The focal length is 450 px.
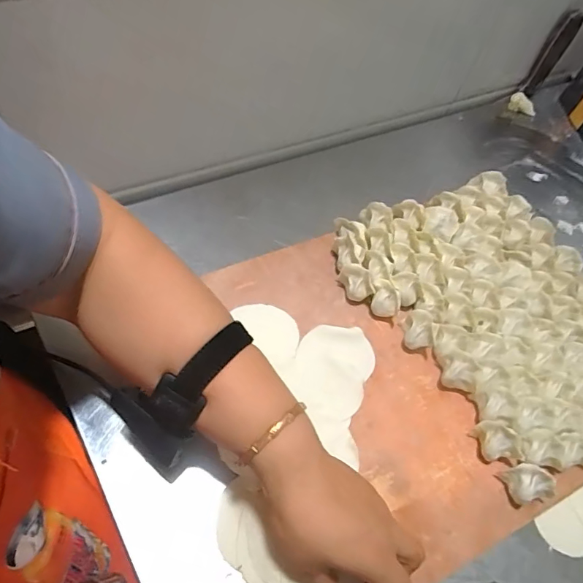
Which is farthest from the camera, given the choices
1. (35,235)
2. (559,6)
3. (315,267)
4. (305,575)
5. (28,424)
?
(559,6)

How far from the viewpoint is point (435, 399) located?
1.464 ft

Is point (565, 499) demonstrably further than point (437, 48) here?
No

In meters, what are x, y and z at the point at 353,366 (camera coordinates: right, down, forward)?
(0.062, 0.078, 0.446)

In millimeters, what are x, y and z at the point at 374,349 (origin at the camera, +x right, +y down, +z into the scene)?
(85, 63, 467)

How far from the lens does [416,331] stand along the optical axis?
457 mm

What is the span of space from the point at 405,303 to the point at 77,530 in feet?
1.252

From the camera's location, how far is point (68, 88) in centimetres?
53.1

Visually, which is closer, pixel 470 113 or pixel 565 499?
pixel 565 499

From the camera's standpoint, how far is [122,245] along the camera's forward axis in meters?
0.294

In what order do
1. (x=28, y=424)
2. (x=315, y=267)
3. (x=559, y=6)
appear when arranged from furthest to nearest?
(x=559, y=6), (x=315, y=267), (x=28, y=424)

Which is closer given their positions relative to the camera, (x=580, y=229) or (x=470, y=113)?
(x=580, y=229)

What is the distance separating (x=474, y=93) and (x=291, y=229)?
0.387m

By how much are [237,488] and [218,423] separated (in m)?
0.112

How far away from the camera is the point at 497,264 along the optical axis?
0.522 metres

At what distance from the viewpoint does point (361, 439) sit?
1.338 ft

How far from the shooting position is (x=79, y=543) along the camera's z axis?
332 mm

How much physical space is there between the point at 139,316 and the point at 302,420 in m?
0.129

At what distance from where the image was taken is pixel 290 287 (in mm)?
488

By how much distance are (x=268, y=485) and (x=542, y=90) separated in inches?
32.34

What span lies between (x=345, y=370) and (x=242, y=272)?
0.502 feet

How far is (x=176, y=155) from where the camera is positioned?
0.587 metres

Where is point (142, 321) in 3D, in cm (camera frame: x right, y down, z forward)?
(-9.8, 2.1, 28.9)
